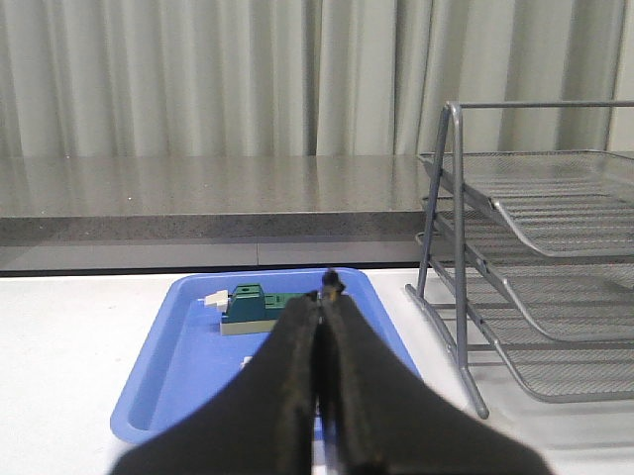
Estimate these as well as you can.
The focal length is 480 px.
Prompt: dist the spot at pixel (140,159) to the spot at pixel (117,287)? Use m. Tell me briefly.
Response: Just about 0.64 metres.

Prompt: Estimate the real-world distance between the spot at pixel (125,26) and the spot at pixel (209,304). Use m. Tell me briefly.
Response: ~0.95 metres

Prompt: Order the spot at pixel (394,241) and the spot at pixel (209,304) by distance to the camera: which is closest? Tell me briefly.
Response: I'd say the spot at pixel (209,304).

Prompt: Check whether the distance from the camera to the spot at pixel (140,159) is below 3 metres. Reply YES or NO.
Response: YES

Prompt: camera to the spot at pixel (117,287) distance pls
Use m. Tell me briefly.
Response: Depth: 0.71 metres.

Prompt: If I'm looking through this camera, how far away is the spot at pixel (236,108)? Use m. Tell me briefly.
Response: Roughly 1.32 metres.

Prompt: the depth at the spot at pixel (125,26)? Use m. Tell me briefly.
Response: I'd estimate 1.23 metres.

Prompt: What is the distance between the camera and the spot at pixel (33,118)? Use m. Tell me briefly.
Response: It's 1.28 metres away.

